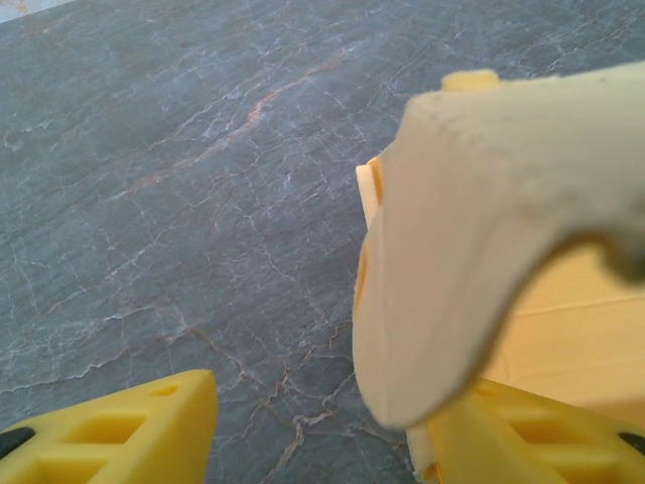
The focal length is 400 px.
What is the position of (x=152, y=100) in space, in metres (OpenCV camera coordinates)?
(-0.116, -0.100, 0.277)

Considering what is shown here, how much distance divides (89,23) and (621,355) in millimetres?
469

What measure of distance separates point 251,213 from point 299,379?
0.088 meters

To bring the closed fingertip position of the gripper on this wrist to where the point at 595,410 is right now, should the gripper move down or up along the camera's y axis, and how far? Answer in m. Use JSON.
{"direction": "down", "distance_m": 0.019}

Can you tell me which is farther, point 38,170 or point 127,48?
point 127,48

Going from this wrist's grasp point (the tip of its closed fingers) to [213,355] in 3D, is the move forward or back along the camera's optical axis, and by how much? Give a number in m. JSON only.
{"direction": "forward", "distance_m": 0.068}

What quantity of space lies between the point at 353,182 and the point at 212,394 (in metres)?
0.133

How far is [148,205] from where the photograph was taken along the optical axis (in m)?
0.219

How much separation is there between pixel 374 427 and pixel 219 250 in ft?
0.346

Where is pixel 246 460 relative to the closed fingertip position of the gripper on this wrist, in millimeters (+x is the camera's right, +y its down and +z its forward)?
(-26, 41, 44)

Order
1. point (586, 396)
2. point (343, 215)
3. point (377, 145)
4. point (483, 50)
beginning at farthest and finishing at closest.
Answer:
point (483, 50) > point (377, 145) > point (343, 215) > point (586, 396)

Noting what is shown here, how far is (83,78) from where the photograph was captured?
31.4 centimetres

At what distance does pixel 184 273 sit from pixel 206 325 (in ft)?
0.101

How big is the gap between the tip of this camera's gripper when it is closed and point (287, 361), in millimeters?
64

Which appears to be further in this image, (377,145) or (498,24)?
(498,24)

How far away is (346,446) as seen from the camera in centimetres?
13.4

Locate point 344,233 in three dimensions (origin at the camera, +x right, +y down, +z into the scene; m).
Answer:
(0.012, -0.004, 0.183)

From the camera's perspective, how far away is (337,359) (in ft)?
0.497

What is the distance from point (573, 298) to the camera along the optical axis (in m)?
0.145

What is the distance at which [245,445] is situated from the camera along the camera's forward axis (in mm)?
140

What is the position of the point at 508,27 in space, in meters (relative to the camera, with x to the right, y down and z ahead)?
(0.120, -0.135, 0.247)

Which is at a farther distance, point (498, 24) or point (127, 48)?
point (127, 48)

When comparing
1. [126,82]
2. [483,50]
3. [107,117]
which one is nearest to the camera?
[483,50]

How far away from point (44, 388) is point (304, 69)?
0.750ft

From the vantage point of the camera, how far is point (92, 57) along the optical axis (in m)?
0.332

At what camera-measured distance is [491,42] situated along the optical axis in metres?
0.242

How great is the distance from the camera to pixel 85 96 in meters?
0.298
